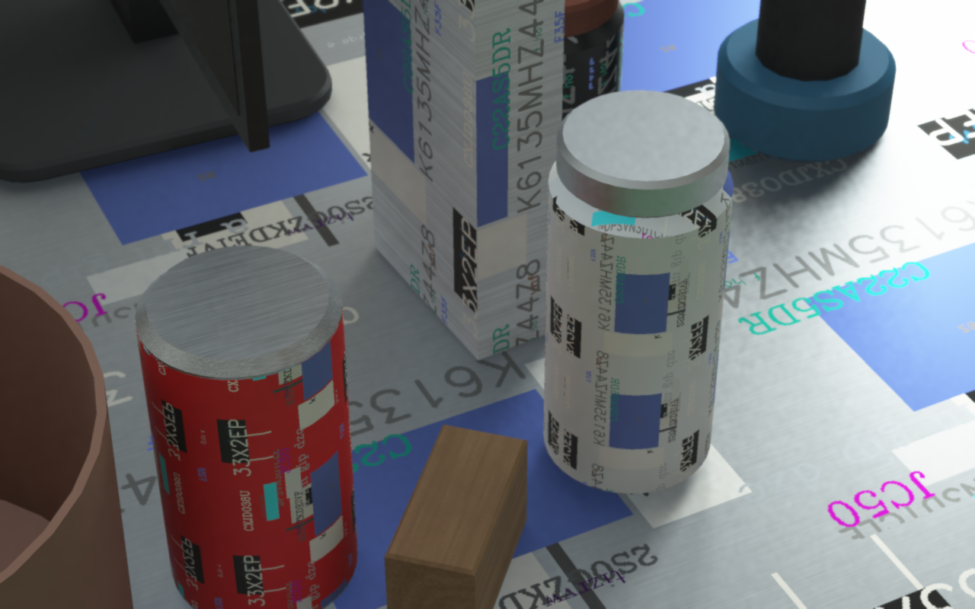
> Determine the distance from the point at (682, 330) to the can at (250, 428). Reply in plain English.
I'd say 15.7 cm.
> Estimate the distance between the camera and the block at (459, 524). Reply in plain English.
Roughly 67.7 cm from the viewpoint.
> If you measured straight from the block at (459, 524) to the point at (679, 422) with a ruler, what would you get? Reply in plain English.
My estimate is 9.6 cm.
